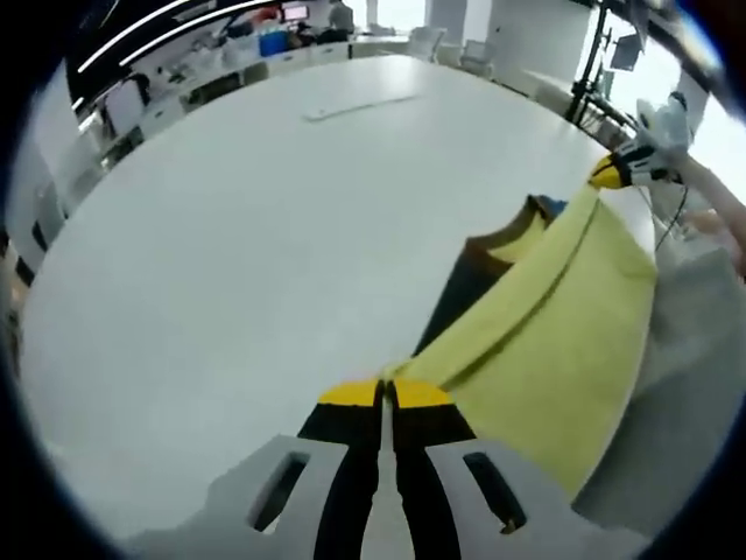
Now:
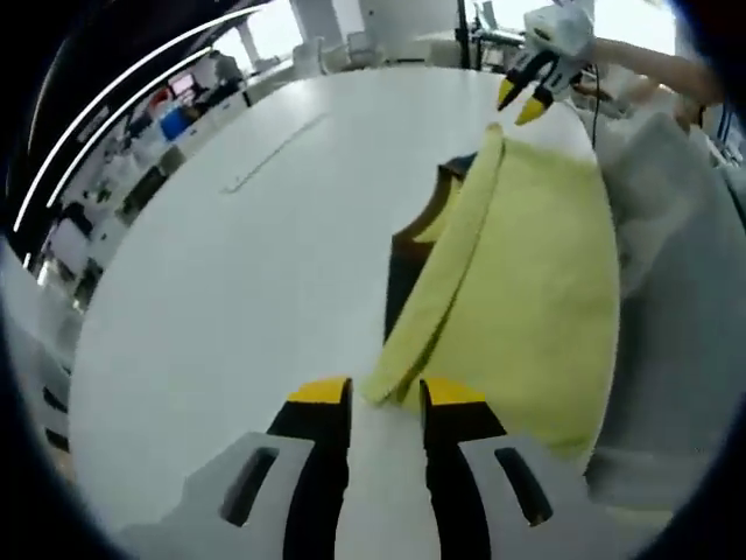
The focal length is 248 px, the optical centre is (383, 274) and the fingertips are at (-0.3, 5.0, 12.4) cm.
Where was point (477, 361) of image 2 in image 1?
[508, 402]
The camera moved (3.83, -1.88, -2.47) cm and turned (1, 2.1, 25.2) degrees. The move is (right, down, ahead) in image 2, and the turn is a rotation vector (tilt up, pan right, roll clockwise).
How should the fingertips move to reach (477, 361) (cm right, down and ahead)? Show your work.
In image 1: (508, 402)
Lens distortion: too large to triangulate
Depth: about 16.3 cm
Right of the camera: about 6.8 cm
Down from the camera: about 6.3 cm
From the fingertips = (right, down, depth) - fingertips = (6.8, 6.3, 16.3) - (-0.3, 5.0, 12.4) = (7.1, 1.3, 3.9) cm
Between the fingers? no
